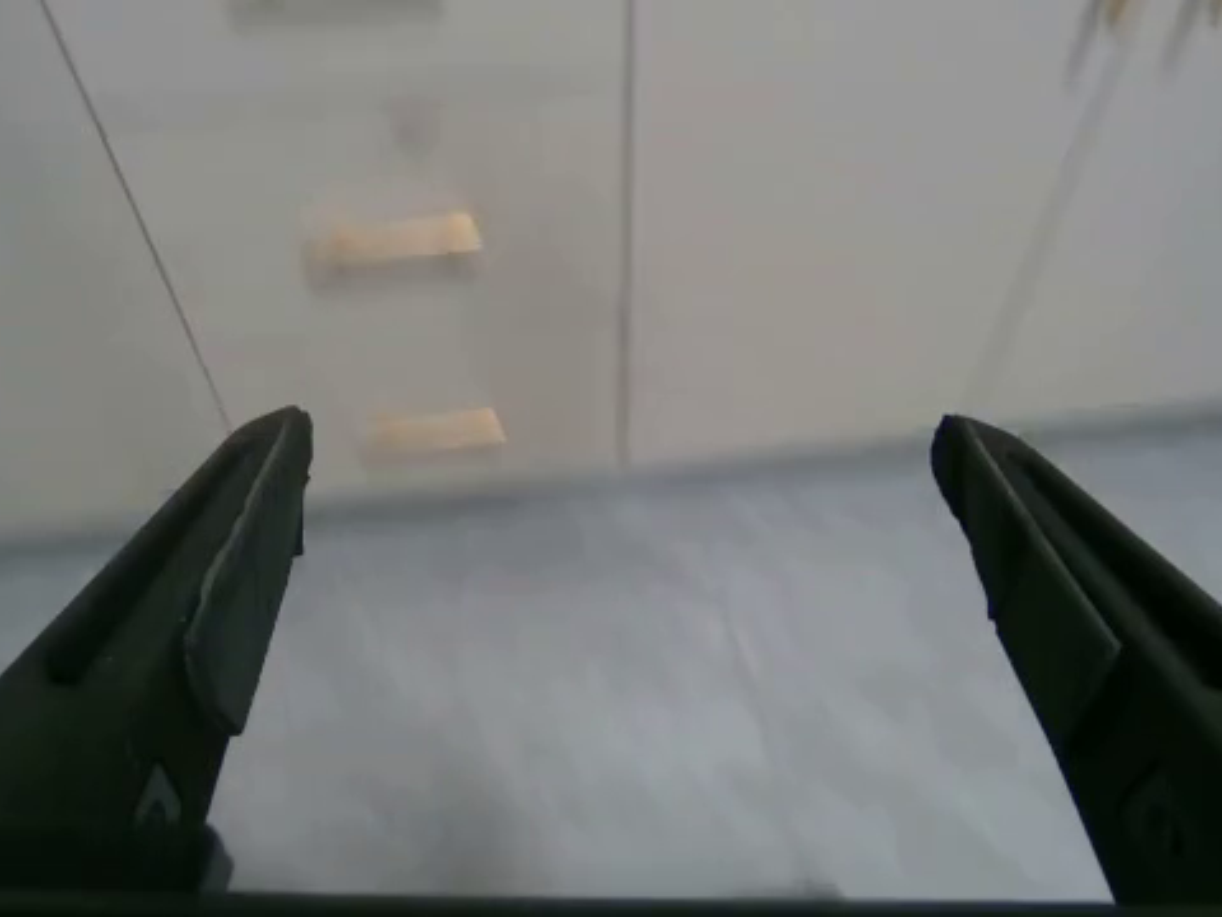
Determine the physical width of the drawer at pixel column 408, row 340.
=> approx. 39.4 cm
